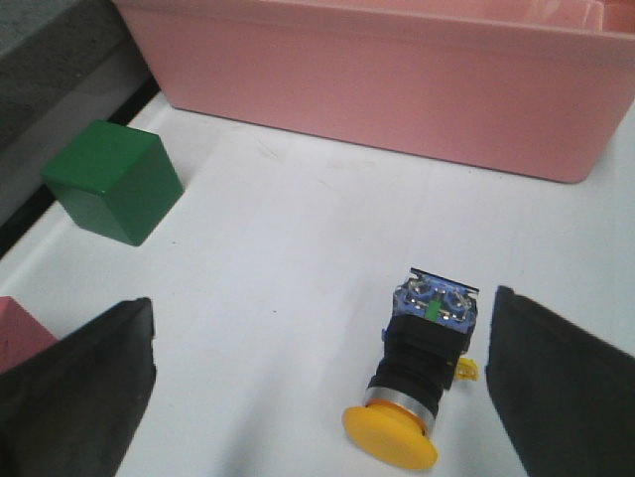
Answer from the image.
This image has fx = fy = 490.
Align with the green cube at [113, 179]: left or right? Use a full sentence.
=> With the gripper as reference, the green cube at [113, 179] sits to the left.
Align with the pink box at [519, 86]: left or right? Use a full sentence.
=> With the gripper as reference, the pink box at [519, 86] sits to the right.
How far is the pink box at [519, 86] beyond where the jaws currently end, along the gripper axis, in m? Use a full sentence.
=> The forward distance from the fingertips along the gripper's pointing direction to the pink box at [519, 86] is 0.150 m.
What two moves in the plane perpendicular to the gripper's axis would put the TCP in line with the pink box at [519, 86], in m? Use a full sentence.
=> The sideways and vertical offset from the gripper's axis to the pink box at [519, 86] is 0.101 m right and 0.047 m up.
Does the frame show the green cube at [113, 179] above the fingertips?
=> Yes.
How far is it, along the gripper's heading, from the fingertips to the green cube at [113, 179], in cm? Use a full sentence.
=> The approach depth from the fingertips to the green cube at [113, 179] is about 15.3 cm.
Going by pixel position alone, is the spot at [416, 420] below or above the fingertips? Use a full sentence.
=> The spot at [416, 420] appears below the fingertips in the photo.
